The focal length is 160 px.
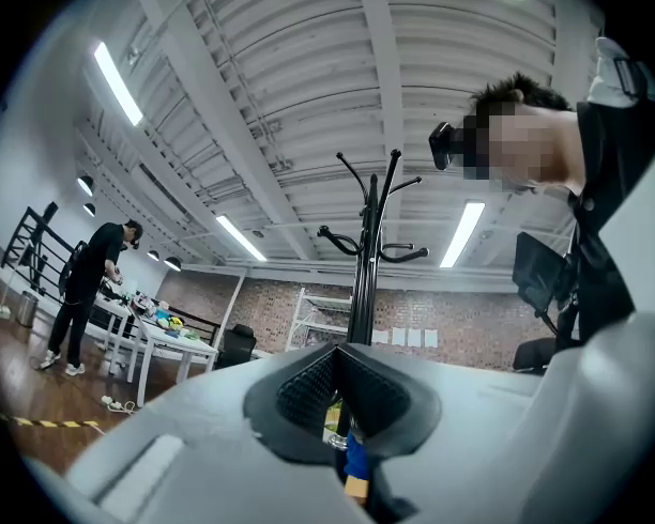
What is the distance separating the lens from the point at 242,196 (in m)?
2.407

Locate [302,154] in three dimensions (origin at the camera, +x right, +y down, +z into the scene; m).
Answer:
(-0.303, -1.269, 1.696)

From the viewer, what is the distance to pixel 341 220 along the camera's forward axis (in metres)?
2.501

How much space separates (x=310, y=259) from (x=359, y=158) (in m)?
2.057

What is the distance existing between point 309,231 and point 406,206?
5.501ft

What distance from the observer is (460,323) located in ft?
7.199

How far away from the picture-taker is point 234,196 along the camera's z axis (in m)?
2.439

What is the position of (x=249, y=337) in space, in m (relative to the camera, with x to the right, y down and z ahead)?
(-1.249, 1.204, 2.317)

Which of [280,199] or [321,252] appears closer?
[280,199]

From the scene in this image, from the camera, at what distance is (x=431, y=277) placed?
2660mm

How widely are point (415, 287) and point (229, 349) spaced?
129.28 inches

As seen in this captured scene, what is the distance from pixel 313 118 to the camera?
1316mm

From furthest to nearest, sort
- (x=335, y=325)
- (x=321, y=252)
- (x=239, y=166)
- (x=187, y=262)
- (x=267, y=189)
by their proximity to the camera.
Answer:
(x=187, y=262) → (x=321, y=252) → (x=335, y=325) → (x=267, y=189) → (x=239, y=166)

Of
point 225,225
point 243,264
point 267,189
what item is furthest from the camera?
point 243,264

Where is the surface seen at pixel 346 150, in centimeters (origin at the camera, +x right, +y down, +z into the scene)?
(19.7, -123.0, 156.1)

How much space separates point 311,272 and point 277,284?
87.1 centimetres

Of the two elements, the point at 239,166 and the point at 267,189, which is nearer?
the point at 239,166

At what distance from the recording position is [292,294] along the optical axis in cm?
341.1

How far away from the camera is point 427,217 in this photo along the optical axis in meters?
2.043

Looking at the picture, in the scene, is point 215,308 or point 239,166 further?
point 215,308

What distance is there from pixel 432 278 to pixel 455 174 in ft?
6.303

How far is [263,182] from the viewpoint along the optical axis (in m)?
1.847

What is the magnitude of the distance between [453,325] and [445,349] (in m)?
0.429
